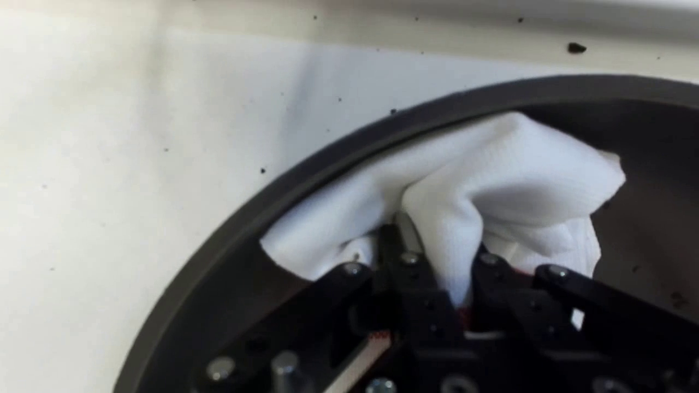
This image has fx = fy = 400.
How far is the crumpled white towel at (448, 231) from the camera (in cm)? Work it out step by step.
True span ≈ 5.6 cm
Edge pixels: (426, 137), (465, 303)
Span in pixels = √((465 - 426)² + (303 - 137)²) = 171 px
Distance from the camera = focal length · true span / span in pixels = 400 · 5.6 / 171 = 13.1 cm
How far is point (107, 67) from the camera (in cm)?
15.9
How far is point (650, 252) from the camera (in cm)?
18.5
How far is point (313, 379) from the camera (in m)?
0.092
